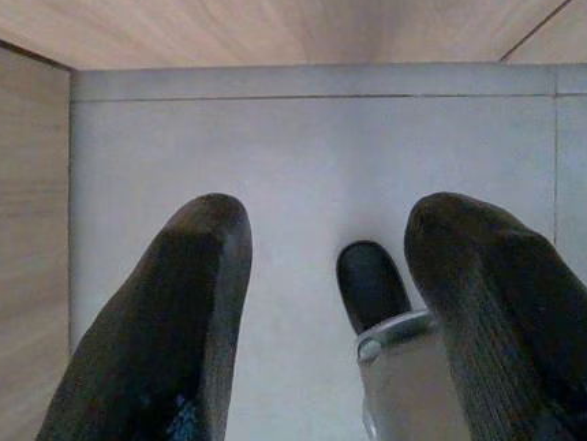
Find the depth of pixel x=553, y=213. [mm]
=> 636 mm
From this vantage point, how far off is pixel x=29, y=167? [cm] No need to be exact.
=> 59 cm
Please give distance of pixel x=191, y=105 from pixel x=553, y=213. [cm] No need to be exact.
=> 44 cm
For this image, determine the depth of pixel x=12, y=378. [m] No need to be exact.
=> 0.58 m
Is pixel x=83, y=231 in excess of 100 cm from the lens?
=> no
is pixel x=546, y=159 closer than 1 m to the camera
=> yes
